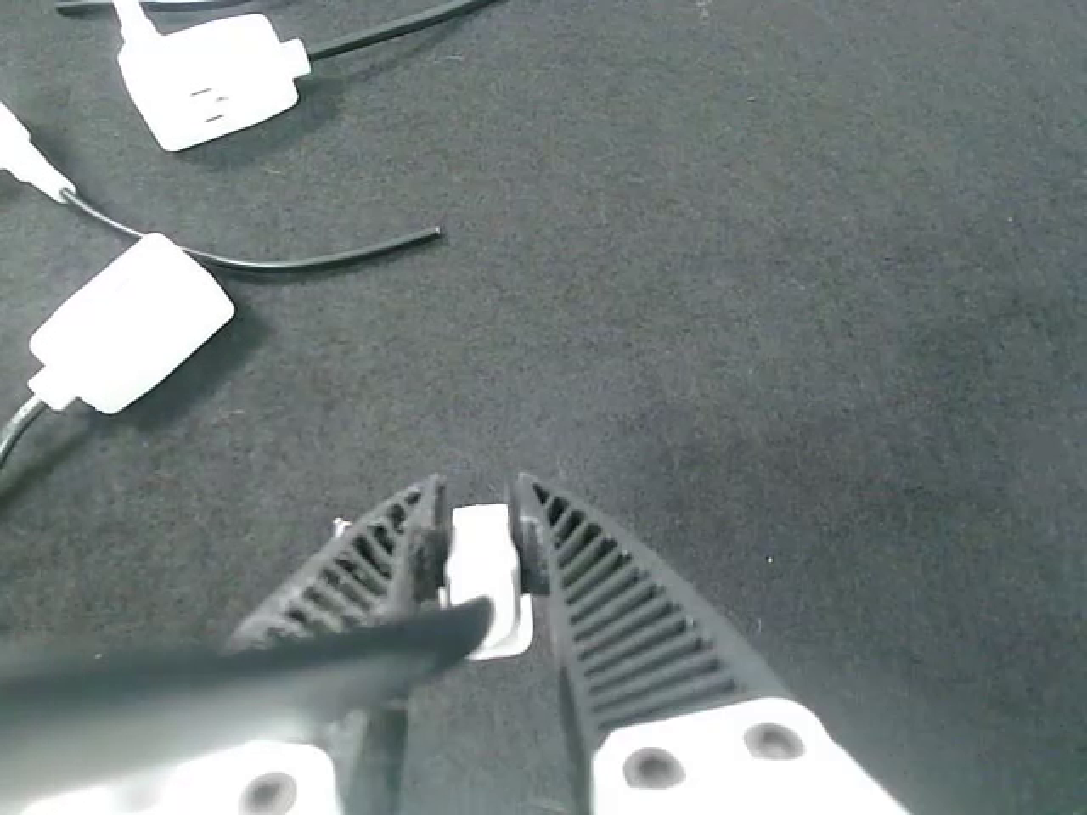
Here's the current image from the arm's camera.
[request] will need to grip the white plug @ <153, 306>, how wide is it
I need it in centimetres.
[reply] approximately 3.4 cm
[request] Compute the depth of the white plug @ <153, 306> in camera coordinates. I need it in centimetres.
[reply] approximately 21.9 cm
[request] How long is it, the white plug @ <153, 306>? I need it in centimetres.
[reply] approximately 5.6 cm
